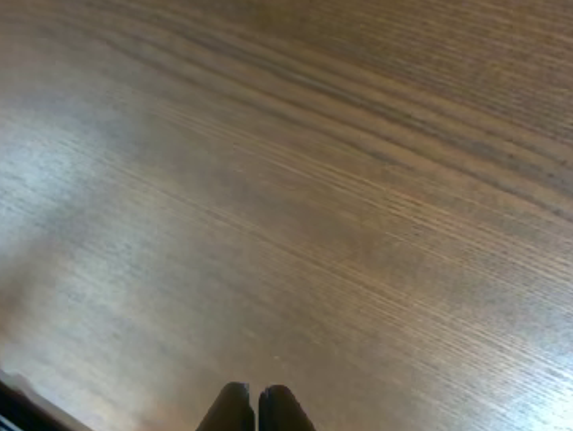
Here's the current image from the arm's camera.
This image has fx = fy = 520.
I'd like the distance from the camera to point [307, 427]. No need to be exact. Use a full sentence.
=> The camera is separated from point [307, 427] by 7 cm.
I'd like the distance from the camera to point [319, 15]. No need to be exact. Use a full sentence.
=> The camera is separated from point [319, 15] by 25 cm.
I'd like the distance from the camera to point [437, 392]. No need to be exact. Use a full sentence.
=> The camera is separated from point [437, 392] by 28 cm.
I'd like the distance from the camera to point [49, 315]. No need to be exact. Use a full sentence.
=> The camera is separated from point [49, 315] by 39 cm.
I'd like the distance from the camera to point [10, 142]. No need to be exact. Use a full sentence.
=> The camera is separated from point [10, 142] by 35 cm.
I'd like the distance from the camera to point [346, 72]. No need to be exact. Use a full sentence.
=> The camera is separated from point [346, 72] by 25 cm.
